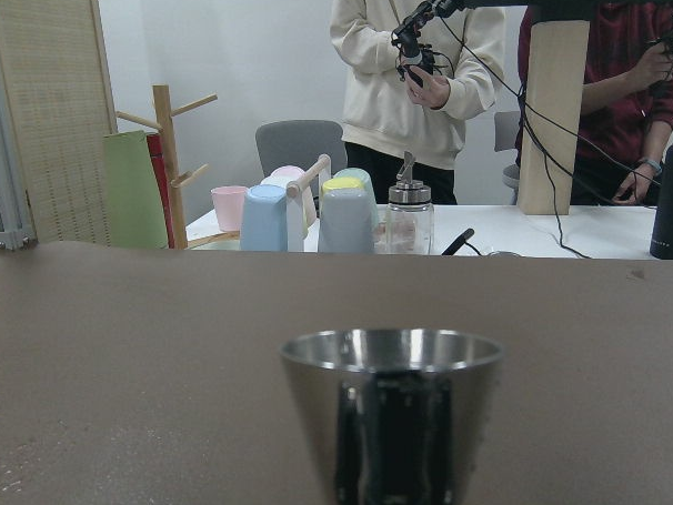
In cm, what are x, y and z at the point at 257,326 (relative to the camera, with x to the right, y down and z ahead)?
(-6.4, 6.0, 41.8)

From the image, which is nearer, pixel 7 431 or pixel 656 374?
pixel 7 431

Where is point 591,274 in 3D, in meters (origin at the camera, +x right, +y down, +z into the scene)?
(0.252, 0.022, 0.507)

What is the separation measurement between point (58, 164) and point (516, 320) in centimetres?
144.8

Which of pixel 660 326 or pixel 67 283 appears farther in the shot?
pixel 67 283

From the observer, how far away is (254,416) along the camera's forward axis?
30.7 cm

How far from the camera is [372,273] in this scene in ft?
1.724

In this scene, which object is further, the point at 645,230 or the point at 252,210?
the point at 645,230

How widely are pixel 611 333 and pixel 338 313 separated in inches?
8.44

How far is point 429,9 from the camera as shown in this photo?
117.7 cm

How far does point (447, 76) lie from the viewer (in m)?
1.386

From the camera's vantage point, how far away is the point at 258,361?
0.367 m

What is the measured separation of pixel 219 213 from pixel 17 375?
71.0 centimetres

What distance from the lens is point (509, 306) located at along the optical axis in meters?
0.443

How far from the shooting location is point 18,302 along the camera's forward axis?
0.475 m

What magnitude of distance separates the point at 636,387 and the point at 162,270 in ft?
1.448

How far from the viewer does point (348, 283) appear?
19.73 inches
